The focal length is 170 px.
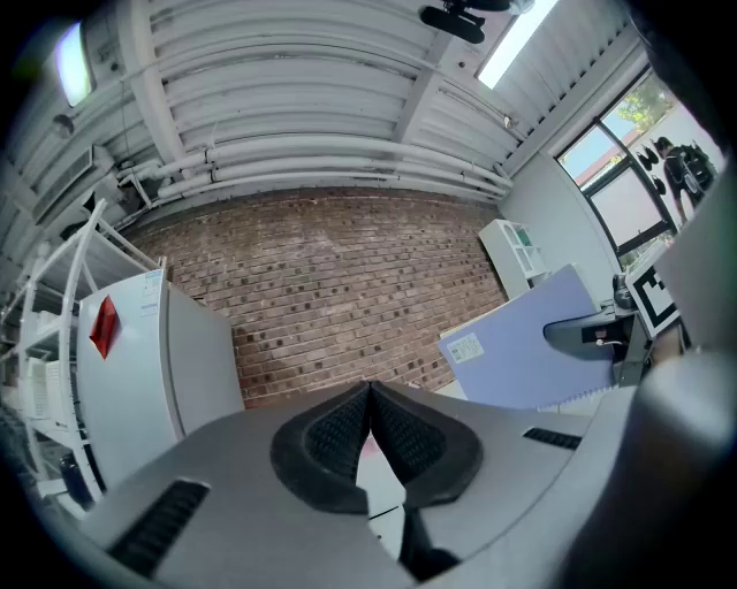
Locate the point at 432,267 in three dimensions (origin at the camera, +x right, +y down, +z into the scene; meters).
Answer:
(0.533, -0.232, 1.366)

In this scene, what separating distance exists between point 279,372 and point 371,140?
169.4 cm

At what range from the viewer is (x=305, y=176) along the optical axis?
1.157 metres

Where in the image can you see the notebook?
(540,344)

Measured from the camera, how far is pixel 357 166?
3.999 feet

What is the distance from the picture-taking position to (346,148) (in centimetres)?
114.3

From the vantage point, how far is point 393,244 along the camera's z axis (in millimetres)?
1335

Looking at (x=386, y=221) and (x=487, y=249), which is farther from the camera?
(x=487, y=249)

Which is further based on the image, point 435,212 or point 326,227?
point 435,212

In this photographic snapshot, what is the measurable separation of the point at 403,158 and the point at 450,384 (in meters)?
1.951

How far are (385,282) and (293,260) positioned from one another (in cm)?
64.0

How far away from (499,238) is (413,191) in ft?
3.303

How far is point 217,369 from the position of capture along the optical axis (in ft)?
1.807

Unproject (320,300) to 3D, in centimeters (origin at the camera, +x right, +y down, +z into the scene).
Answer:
(-28.6, 3.2, 104.1)

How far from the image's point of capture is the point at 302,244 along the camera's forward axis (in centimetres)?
113.1

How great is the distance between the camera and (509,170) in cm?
178.9

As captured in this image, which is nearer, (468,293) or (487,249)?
(468,293)

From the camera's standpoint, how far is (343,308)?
1063mm
